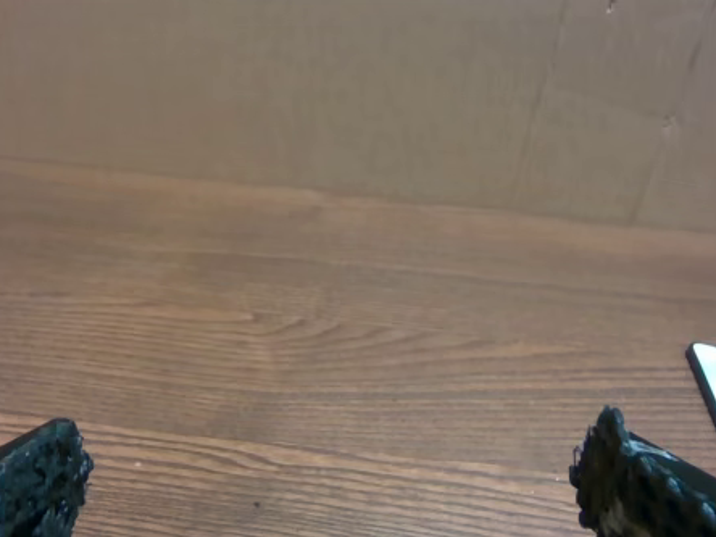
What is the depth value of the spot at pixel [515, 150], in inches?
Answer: 23.3 inches
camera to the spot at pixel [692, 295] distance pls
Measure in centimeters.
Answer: 48.8 centimeters
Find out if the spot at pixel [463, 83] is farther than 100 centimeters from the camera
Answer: no
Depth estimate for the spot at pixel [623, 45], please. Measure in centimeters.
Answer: 53.3 centimeters
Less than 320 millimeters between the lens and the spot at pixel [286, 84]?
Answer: no
